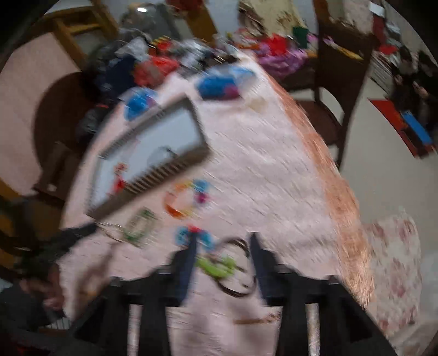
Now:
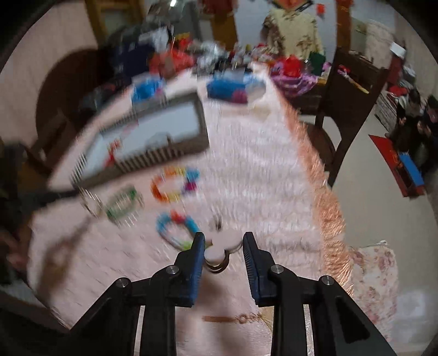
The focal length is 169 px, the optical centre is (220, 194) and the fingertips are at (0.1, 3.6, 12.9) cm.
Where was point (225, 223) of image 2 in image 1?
[242, 229]
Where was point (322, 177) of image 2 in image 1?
[330, 162]
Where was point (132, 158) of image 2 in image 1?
[139, 180]
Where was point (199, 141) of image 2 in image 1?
[202, 149]
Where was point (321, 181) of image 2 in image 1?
[330, 168]
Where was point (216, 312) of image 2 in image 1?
[245, 315]
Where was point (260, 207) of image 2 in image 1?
[273, 207]
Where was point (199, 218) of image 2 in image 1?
[215, 229]
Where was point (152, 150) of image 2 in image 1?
[156, 168]
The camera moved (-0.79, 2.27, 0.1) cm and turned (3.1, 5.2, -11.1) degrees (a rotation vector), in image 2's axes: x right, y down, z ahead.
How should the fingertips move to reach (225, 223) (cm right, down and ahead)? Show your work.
Match in image 1: (242, 229)
Lens distortion: small
Corrected for the turn = (242, 229) rotated by (-3.1, -5.2, 11.1) degrees = (219, 241)
Parallax in y = 241 - 223 = 18 px
Pixels from centre = 241 - 194 = 47 px
Depth = (focal length · move down - pixels from centre · move ahead) / parallax = (169 · 2.27 - 47 · 0.1) / 18 = (383.63 - 4.7) / 18 = 378.93 / 18 = 21.1 cm
Right of the camera = (x - centre x) · depth / focal length = (225 - 220) · 21.1 / 169 = 0.6 cm
Down from the camera = (y - centre y) · depth / focal length = (223 - 194) · 21.1 / 169 = 3.6 cm
Offset = (right, down, depth) - fingertips = (0.6, 3.6, 21.1) - (0.1, 3.6, 12.9) = (0.5, 0.0, 8.2) cm
Between the fingers? no
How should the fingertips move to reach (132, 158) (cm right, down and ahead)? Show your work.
Match in image 1: (139, 180)
Lens distortion: too large to triangulate
Depth by eye ≈ 27.2 cm
Right of the camera ≈ -16.0 cm
Down from the camera ≈ -6.4 cm
Offset = (right, down, depth) - fingertips = (-16.0, -6.4, 27.2) - (0.1, 3.6, 12.9) = (-16.1, -10.0, 14.3) cm
Between the fingers? no
